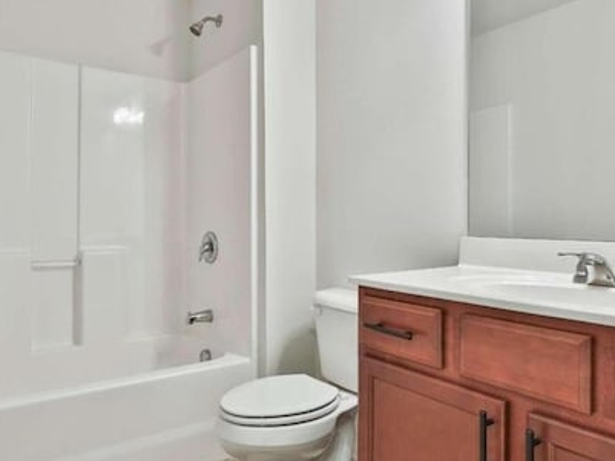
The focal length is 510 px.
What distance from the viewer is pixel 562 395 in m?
1.03

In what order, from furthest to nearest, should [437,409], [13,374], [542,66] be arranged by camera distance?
[13,374] → [542,66] → [437,409]

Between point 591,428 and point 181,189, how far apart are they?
240 centimetres

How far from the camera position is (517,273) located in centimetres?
162

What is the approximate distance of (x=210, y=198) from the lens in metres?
2.70

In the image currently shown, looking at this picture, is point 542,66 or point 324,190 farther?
point 324,190

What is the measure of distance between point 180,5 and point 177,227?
1317 mm

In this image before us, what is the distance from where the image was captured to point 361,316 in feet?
4.85

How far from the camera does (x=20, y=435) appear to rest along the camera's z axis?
1683 mm

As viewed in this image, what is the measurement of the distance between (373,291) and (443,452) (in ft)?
1.41

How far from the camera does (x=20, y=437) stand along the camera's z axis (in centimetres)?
168

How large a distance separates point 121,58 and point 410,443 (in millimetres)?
2438

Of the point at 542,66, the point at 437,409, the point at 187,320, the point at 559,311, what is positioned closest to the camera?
the point at 559,311

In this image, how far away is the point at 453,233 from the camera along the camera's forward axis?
189 cm

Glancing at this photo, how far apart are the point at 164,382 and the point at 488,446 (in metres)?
1.30

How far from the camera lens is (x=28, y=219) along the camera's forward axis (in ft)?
7.88

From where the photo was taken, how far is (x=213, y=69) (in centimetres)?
266

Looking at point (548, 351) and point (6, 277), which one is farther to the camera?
point (6, 277)

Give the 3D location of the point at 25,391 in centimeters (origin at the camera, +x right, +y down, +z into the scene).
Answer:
(-134, 76, 230)

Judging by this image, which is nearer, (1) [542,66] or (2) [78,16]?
(1) [542,66]

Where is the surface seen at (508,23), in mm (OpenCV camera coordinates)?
(657, -686, 1746)

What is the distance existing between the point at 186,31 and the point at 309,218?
4.70 ft

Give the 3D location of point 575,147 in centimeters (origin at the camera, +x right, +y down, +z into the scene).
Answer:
(79, -25, 160)
